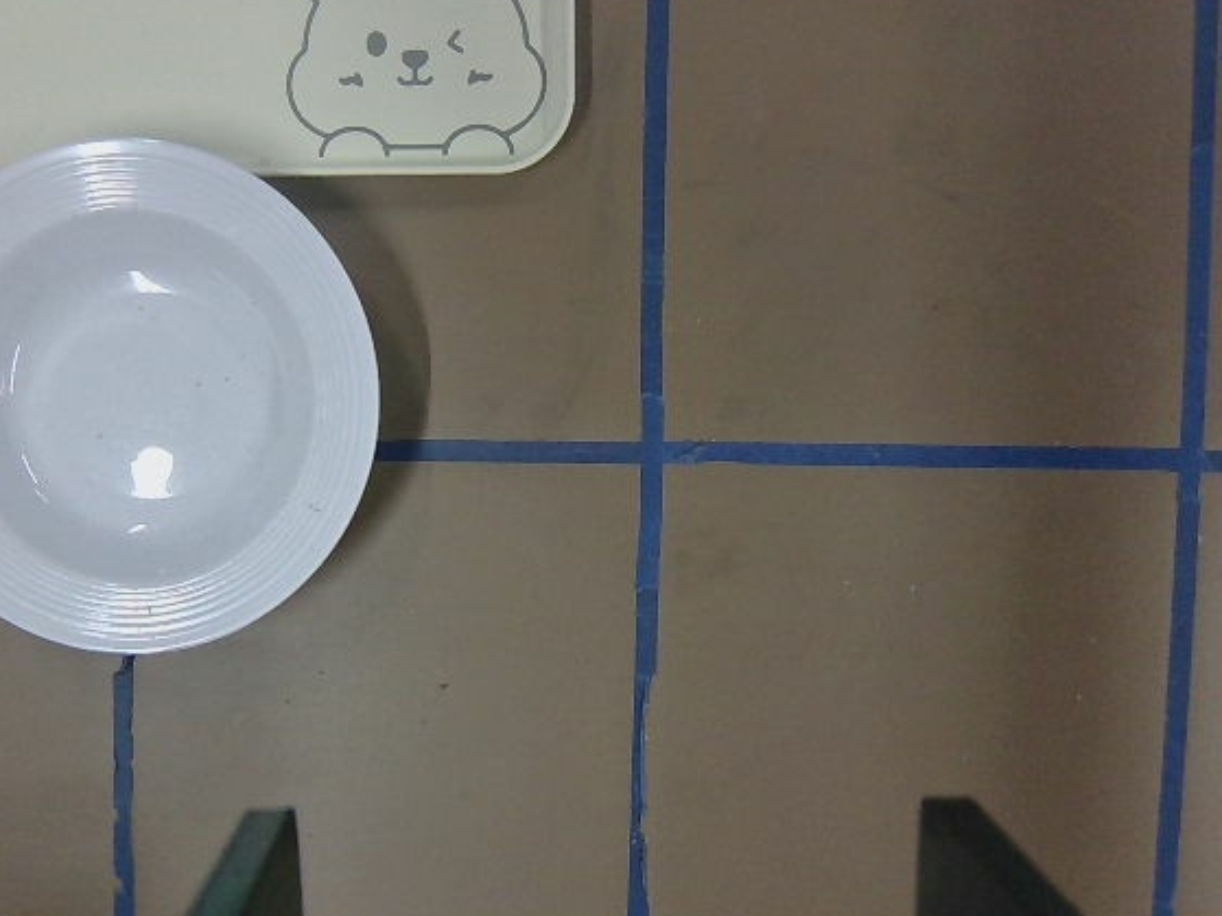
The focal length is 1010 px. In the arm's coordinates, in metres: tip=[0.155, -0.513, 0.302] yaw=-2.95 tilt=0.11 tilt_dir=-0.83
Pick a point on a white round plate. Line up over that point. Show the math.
White round plate: pixel (125, 361)
Going straight down, the gripper lands at: (595, 588)
Offset right in the image ≈ -0.213 m
Offset up in the image ≈ 0.106 m
Image right, in the arm's axes = (cos(yaw), sin(yaw)) = (cos(-2.95), sin(-2.95)) = (-0.982, -0.190)
Image up, in the arm's axes = (-sin(yaw), cos(yaw)) = (0.190, -0.982)
Move = offset right · image right + offset up · image up = -0.213 · (-0.982, -0.190) + 0.106 · (0.190, -0.982) = (0.229, -0.064) m
New position = tip + move = (0.155, -0.513) + (0.229, -0.064) = (0.384, -0.577) m
Length of the move = √(0.229² + (-0.064)²) = 0.238 m
Already lined up (within 0.02 m)? 0.238 ≥ 0.02, so no
